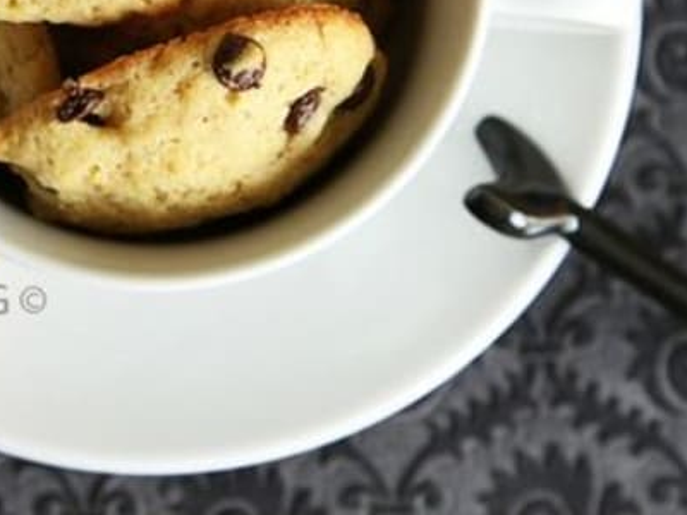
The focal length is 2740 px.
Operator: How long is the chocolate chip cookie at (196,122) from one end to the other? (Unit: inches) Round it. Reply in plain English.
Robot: Probably 2in.
